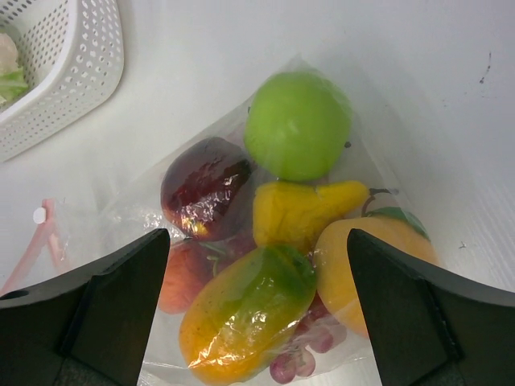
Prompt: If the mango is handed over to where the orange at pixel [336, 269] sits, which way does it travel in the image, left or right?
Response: right

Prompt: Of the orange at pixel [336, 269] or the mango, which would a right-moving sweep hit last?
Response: the orange

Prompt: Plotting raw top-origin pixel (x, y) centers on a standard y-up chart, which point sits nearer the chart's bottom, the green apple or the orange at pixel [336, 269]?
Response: the green apple

